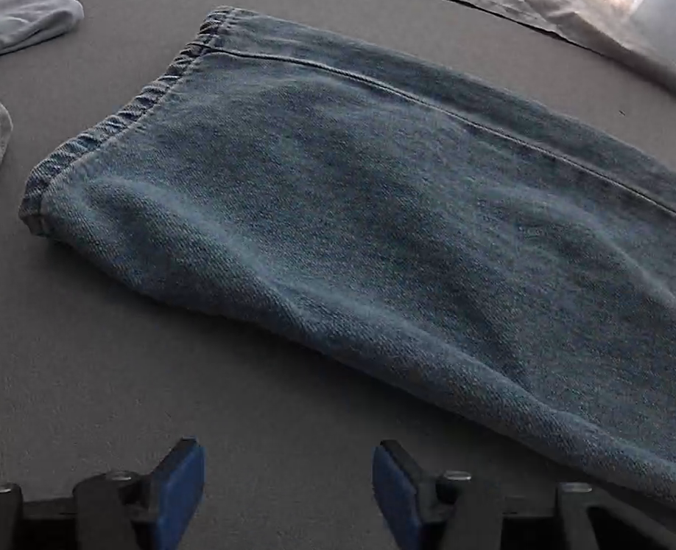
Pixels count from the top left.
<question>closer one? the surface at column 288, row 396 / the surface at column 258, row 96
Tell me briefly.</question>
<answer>Pretty sure it's the surface at column 288, row 396.</answer>
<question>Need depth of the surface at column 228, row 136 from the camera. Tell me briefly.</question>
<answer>Approximately 0.249 m.</answer>
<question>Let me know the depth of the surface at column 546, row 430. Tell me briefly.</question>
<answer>Somewhere near 0.169 m.</answer>
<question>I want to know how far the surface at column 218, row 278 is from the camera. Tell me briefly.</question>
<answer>Its depth is about 0.189 m.</answer>
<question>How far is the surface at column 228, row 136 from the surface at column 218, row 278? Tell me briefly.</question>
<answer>That's roughly 0.090 m.</answer>
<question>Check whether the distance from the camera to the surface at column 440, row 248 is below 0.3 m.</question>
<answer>Yes</answer>
